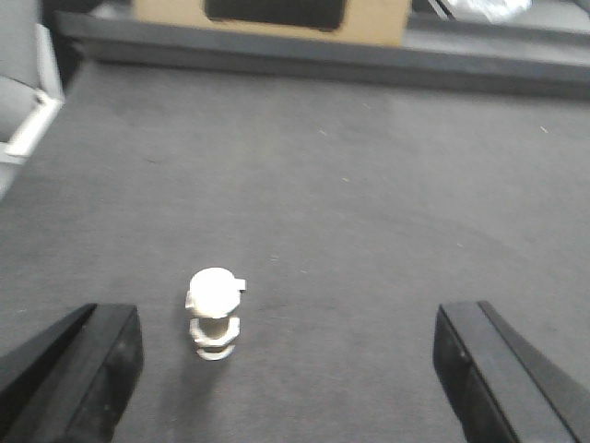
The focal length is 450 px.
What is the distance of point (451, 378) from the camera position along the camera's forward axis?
3.96 inches

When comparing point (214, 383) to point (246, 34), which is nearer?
point (214, 383)

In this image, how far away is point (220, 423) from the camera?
1.254 feet

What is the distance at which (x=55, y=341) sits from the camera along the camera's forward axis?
0.096 m

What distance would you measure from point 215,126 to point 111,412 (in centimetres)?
64.3

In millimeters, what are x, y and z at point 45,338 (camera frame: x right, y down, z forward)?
(-51, 29, 97)

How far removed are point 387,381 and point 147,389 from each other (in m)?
0.216

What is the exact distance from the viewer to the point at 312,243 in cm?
54.5

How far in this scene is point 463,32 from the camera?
3.640 ft

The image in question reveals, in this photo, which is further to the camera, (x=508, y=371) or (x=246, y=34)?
(x=246, y=34)

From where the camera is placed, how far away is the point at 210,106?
75.6 cm

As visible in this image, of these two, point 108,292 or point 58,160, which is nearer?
point 108,292

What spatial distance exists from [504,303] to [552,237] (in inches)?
6.17

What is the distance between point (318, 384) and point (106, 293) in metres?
0.231

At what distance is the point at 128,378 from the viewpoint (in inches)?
4.21

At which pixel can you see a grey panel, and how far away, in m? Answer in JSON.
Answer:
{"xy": [21, 88], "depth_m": 0.914}

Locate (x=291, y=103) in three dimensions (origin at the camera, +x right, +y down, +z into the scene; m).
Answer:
(0.012, -0.169, 0.786)

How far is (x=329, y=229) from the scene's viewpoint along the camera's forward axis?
566mm
